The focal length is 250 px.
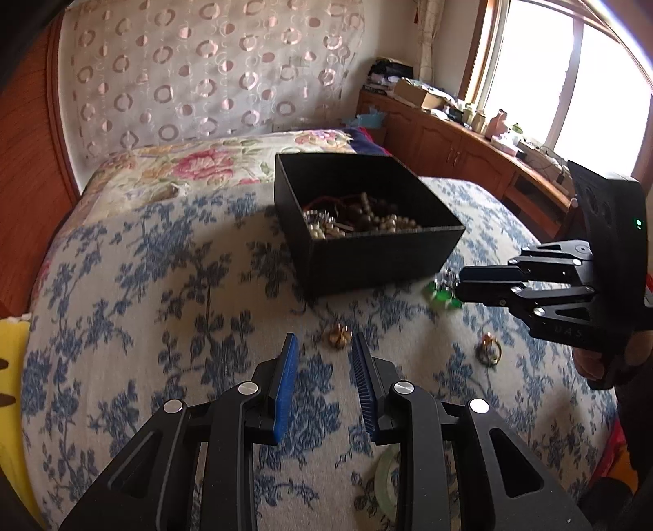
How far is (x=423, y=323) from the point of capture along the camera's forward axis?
179mm

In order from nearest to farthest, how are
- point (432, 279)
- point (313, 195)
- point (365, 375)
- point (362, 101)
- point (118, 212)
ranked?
point (365, 375) → point (432, 279) → point (313, 195) → point (118, 212) → point (362, 101)

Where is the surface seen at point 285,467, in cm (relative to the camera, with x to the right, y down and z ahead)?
(-2.2, 10.1, 10.4)

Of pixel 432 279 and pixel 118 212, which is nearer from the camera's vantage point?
pixel 432 279

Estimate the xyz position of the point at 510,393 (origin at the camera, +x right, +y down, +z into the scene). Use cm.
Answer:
(14.6, 9.1, 14.3)

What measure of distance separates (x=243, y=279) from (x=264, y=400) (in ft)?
0.404

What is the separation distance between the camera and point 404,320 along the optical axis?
0.587 ft

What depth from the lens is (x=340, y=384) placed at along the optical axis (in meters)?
0.141

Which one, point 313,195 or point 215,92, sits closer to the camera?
point 313,195

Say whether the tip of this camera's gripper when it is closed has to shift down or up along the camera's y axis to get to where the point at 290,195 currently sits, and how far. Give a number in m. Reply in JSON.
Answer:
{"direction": "up", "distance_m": 0.093}

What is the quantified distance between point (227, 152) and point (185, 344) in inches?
42.42

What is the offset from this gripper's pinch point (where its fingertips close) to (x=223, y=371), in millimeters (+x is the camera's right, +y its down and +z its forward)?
(-62, 21, 5)

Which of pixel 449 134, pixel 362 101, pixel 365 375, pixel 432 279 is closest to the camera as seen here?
pixel 365 375

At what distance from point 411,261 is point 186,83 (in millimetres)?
1971

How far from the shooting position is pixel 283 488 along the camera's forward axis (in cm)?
9.6

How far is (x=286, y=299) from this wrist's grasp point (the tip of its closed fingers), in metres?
0.057

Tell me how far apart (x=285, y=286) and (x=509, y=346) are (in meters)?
0.199

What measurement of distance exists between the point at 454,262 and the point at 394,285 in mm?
84

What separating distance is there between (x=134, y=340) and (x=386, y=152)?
4.293ft

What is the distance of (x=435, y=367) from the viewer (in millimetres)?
155

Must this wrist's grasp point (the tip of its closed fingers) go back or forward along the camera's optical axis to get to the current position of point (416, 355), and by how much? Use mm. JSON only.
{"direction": "forward", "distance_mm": 30}

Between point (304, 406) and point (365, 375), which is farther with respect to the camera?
point (304, 406)

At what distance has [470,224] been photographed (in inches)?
11.39

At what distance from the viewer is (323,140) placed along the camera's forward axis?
3.813ft

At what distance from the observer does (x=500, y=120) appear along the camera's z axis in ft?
3.347

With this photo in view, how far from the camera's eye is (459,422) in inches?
2.42

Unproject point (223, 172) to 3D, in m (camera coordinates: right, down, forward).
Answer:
(-0.394, -0.403, 0.844)
